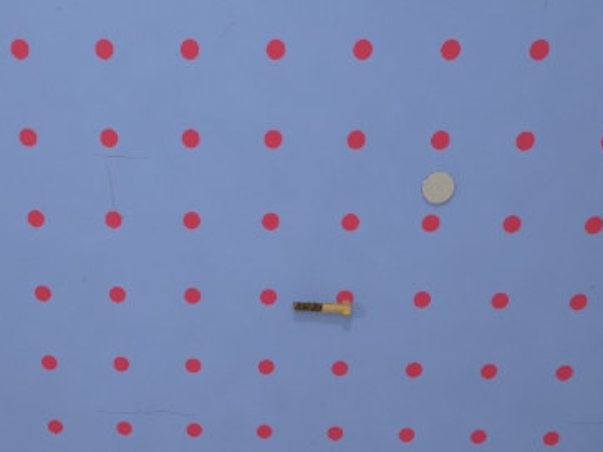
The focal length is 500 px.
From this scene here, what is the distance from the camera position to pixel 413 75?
1.018 ft

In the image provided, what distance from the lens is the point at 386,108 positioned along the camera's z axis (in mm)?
311

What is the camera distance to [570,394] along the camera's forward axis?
35.6 centimetres

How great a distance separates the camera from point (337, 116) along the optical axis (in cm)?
30.9

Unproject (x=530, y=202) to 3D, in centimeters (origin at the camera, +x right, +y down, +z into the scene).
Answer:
(13.6, -1.2, 33.1)

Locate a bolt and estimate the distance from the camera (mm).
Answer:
(325, 307), 318 mm

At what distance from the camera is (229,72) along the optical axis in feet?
0.975

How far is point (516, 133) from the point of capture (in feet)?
1.059

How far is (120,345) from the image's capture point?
0.314 m

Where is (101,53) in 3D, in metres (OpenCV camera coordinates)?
(-0.117, -0.099, 0.286)

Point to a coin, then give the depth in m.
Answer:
[438,187], 0.320 m

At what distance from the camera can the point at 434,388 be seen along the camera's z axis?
344 mm
